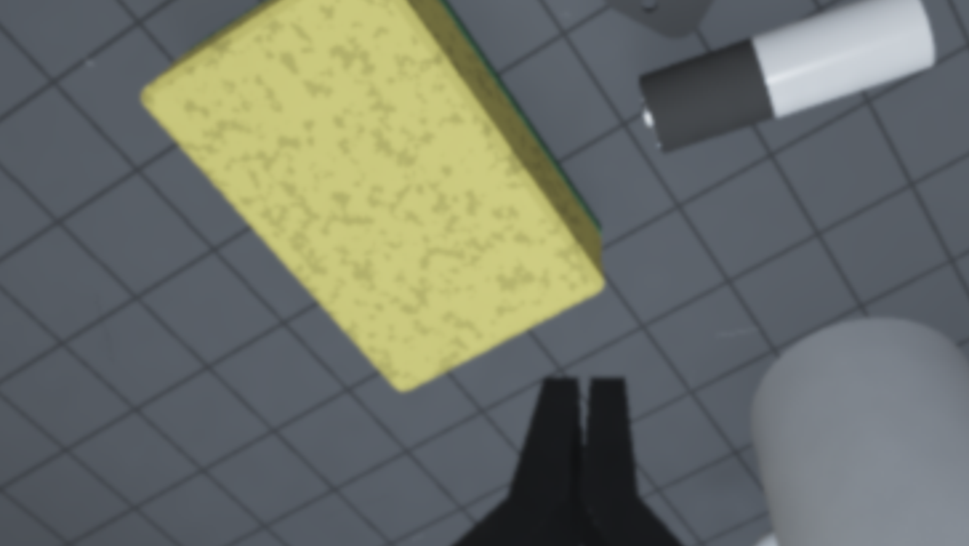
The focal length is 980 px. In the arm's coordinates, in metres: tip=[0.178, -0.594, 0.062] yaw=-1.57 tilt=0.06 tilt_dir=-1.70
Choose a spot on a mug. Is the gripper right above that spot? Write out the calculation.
Mug: pixel (914, 544)
Going straight down, the gripper lands at: (586, 77)
Gap right in the picture: about 0.070 m
Gap up in the picture: about -0.082 m
Picture right, in the arm's axes = (cos(yaw), sin(yaw)) = (cos(-1.57), sin(-1.57)) = (0.001, -1.000)
Picture up, in the arm's axes = (-sin(yaw), cos(yaw)) = (1.000, 0.001)
Move = gap right * picture right + gap up * picture up = 0.070 * (0.001, -1.000) + (-0.082) * (1.000, 0.001) = (-0.082, -0.070) m
Target = tip + move = (0.178, -0.594) + (-0.082, -0.070) = (0.096, -0.664) m
Distance to move = sqrt((-0.082)^2 + (-0.070)^2) = 0.108 m
Lined up (within 0.02 m)? 0.108 >= 0.02, so no
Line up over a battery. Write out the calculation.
Battery: pixel (786, 67)
Going straight down, the gripper lands at: (586, 77)
Gap right in the picture: about 0.048 m
Gap up in the picture: about 0.008 m
Picture right, in the arm's axes = (cos(yaw), sin(yaw)) = (cos(-1.57), sin(-1.57)) = (0.001, -1.000)
Picture up, in the arm's axes = (-sin(yaw), cos(yaw)) = (1.000, 0.001)
Move = gap right * picture right + gap up * picture up = 0.048 * (0.001, -1.000) + 0.008 * (1.000, 0.001) = (0.008, -0.048) m
Target = tip + move = (0.178, -0.594) + (0.008, -0.048) = (0.186, -0.642) m
Distance to move = sqrt(0.008^2 + (-0.048)^2) = 0.049 m
Lined up before the move (within 0.02 m)? 0.049 >= 0.02, so no
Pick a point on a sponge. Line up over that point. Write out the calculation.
Sponge: pixel (384, 161)
Going straight down, the gripper lands at: (586, 77)
Gap right in the picture: about -0.048 m
Gap up in the picture: about -0.007 m
Picture right, in the arm's axes = (cos(yaw), sin(yaw)) = (cos(-1.57), sin(-1.57)) = (0.001, -1.000)
Picture up, in the arm's axes = (-sin(yaw), cos(yaw)) = (1.000, 0.001)
Move = gap right * picture right + gap up * picture up = -0.048 * (0.001, -1.000) + (-0.007) * (1.000, 0.001) = (-0.007, 0.048) m
Target = tip + move = (0.178, -0.594) + (-0.007, 0.048) = (0.171, -0.546) m
Distance to move = sqrt((-0.007)^2 + 0.048^2) = 0.049 m
Lined up before the move (within 0.02 m)? 0.049 >= 0.02, so no
